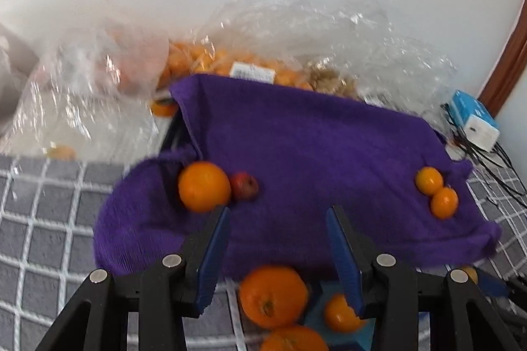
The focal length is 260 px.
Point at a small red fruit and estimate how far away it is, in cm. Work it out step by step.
Position in the image: (244, 185)
Edges: (241, 171), (247, 200)
Apparent size = √((247 - 241)² + (200 - 171)²) = 30 px
Physical size ≈ 2.3 cm
Distance from the camera = focal length × physical size / apparent size = 260 × 2.3 / 30 = 19.9 cm
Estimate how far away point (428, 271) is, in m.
0.193
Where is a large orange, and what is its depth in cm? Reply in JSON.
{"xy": [272, 294], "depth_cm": 12.9}
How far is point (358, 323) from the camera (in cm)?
13.0
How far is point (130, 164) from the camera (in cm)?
20.0
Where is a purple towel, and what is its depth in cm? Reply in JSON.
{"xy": [316, 151], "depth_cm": 27.7}
